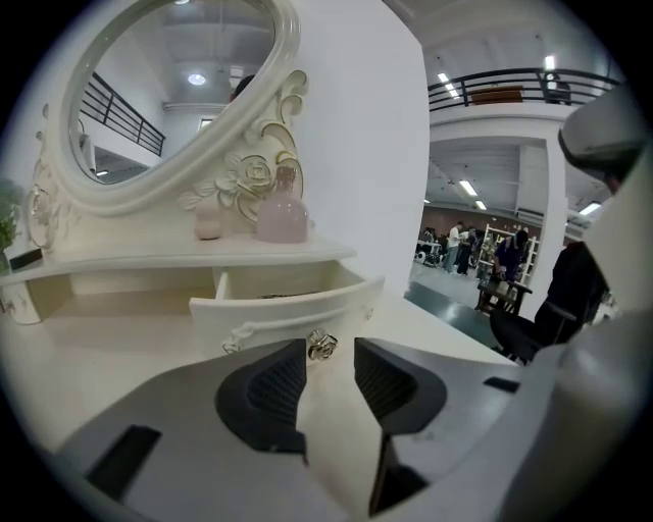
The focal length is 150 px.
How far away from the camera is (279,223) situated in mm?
194

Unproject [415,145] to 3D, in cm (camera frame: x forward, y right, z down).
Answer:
(46.1, 33.6, -45.0)

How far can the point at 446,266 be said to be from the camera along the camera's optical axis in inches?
164.77

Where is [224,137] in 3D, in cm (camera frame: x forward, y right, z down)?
(17.0, -15.9, -19.1)

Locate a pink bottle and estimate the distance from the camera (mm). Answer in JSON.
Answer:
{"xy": [281, 216], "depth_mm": 194}

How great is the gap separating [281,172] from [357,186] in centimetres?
25.8

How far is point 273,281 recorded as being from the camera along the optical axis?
172mm

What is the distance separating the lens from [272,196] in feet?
0.655

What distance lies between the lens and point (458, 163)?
2446 mm

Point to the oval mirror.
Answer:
(163,82)

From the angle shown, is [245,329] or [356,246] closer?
[245,329]

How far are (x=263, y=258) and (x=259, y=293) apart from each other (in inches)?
1.92

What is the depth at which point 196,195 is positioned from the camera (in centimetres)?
18.7

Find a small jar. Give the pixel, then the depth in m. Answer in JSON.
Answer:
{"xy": [208, 220], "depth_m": 0.171}

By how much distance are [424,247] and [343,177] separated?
544.5cm

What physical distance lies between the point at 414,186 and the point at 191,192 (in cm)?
67.8

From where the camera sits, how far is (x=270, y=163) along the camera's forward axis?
22.7 centimetres

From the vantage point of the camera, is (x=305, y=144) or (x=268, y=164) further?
(x=305, y=144)

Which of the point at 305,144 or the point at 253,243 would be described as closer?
the point at 253,243

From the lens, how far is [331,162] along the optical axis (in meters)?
0.328
